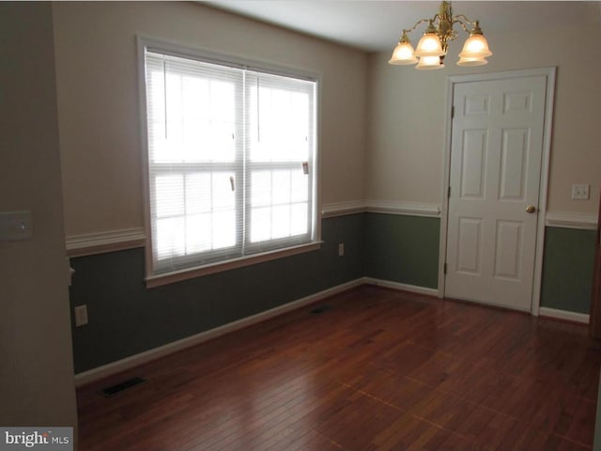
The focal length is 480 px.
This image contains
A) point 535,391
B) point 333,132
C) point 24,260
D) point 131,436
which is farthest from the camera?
point 333,132

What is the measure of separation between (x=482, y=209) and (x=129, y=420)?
11.2 feet

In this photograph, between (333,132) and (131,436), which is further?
(333,132)

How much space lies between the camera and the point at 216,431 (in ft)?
8.04

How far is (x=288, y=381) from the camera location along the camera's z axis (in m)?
3.01

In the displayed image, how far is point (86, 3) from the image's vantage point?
278 cm

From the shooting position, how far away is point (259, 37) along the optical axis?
380cm

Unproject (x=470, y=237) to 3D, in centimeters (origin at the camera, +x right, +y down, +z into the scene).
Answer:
(160, 11, 457)

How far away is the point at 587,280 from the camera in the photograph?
398 cm

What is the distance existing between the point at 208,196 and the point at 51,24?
1.77m

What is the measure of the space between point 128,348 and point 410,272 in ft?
9.63

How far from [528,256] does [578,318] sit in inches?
25.0

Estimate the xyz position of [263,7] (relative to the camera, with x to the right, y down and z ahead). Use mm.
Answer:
(-262, -1540, 3414)

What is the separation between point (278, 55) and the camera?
3977mm

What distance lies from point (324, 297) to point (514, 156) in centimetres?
217

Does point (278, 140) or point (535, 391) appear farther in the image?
point (278, 140)

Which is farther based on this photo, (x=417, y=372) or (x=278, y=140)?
(x=278, y=140)

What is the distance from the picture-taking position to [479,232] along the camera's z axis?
4.52 meters

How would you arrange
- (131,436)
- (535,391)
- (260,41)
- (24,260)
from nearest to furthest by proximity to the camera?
(24,260), (131,436), (535,391), (260,41)

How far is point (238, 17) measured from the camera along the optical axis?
11.9 ft

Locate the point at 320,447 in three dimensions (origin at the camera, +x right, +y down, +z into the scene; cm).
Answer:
(10, 107, 232)

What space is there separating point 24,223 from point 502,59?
3928 millimetres

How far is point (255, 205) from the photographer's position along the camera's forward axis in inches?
154
